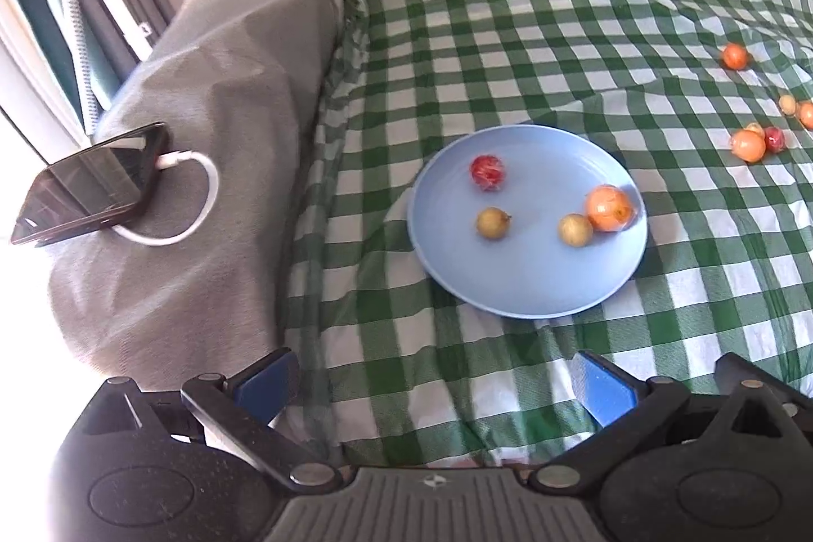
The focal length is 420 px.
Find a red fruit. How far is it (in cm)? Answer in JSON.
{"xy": [487, 171], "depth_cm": 36.1}
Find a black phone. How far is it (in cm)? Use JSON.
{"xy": [90, 193], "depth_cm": 20.9}
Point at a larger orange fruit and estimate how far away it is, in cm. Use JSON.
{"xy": [608, 209], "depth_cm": 31.9}
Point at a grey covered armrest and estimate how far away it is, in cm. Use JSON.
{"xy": [213, 111], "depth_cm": 27.7}
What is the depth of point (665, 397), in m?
0.083
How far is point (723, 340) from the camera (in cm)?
27.5
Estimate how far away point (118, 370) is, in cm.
17.2
